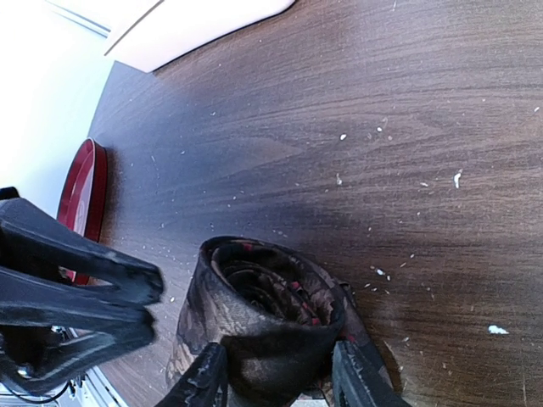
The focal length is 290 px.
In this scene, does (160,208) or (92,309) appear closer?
(92,309)

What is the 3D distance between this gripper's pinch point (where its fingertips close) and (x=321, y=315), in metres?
0.028

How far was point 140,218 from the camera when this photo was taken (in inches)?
11.21

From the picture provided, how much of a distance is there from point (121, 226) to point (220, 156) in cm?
18.4

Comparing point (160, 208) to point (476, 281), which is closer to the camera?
point (476, 281)

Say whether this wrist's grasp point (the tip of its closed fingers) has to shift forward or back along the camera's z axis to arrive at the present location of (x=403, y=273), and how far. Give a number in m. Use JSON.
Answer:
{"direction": "forward", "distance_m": 0.027}

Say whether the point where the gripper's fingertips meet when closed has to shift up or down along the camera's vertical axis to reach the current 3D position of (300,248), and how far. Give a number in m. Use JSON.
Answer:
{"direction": "up", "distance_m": 0.029}

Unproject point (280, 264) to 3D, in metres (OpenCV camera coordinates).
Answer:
(0.002, 0.030, 0.136)

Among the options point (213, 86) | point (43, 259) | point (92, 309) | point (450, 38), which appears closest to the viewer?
point (92, 309)

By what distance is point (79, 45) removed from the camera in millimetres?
585

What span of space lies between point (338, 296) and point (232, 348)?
0.053m

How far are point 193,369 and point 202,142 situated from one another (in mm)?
199

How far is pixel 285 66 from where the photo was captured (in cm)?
19.8

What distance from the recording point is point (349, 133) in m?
0.153

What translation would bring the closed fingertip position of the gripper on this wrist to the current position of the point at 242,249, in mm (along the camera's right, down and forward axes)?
(-17, -33, 39)

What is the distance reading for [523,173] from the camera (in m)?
0.092

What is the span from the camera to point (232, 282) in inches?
4.71

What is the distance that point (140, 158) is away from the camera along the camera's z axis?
31.9 centimetres

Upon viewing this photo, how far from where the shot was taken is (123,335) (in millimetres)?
84

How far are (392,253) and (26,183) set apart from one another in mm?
741

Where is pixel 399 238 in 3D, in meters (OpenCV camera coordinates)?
(0.057, 0.017, 0.124)

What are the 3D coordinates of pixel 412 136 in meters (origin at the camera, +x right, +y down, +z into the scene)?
(0.068, -0.032, 0.130)

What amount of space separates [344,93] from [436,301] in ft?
0.406

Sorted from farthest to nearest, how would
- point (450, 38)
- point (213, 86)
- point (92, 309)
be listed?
point (213, 86), point (450, 38), point (92, 309)

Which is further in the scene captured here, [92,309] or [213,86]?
[213,86]

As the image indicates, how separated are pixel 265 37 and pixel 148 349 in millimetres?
304

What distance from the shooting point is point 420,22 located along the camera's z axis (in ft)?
0.445
